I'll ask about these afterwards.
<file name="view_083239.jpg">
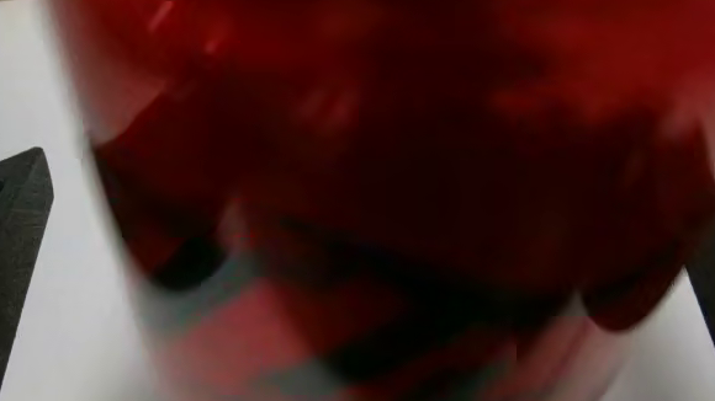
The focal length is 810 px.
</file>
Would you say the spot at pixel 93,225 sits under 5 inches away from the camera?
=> Nope
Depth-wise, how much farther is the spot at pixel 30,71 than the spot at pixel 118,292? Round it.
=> About 2 inches
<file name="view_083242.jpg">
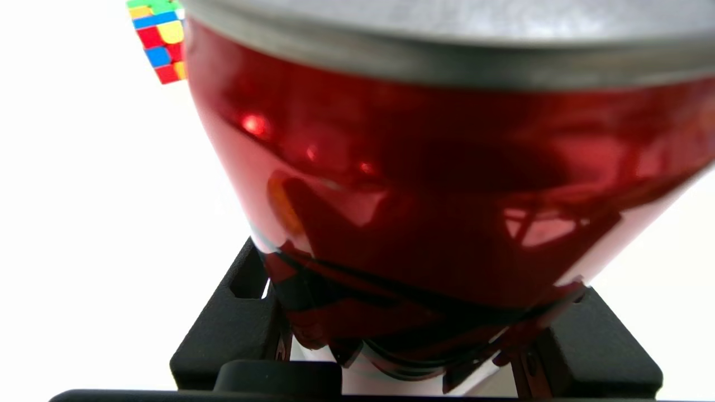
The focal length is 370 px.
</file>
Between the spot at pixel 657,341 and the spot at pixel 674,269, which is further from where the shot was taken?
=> The spot at pixel 674,269
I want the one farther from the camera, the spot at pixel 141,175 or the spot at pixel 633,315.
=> The spot at pixel 141,175
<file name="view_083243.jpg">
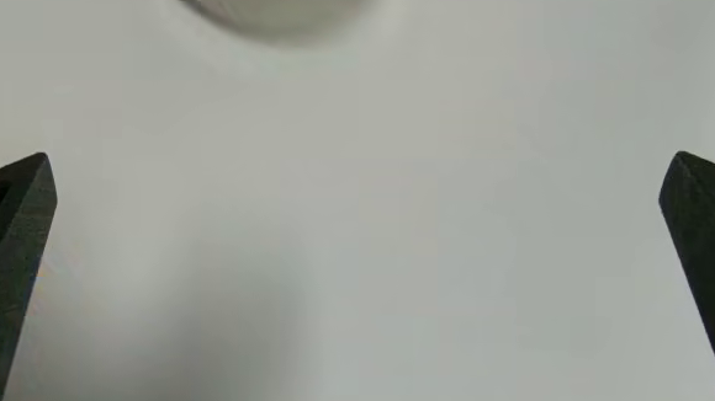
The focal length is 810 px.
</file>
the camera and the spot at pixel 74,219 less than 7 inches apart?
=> Nope
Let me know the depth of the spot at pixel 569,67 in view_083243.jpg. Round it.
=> About 17 inches
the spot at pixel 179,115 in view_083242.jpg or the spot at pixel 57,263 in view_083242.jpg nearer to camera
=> The spot at pixel 57,263 in view_083242.jpg
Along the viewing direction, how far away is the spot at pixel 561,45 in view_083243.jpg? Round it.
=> About 17 inches
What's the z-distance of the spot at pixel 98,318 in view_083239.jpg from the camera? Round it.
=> About 9 inches
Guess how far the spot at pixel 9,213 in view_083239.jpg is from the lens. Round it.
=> About 4 inches
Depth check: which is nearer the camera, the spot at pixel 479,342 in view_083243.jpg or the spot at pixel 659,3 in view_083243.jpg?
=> The spot at pixel 479,342 in view_083243.jpg
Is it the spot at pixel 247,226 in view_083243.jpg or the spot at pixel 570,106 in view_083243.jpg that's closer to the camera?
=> The spot at pixel 247,226 in view_083243.jpg
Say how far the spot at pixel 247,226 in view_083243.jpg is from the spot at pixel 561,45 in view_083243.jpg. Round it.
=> About 8 inches
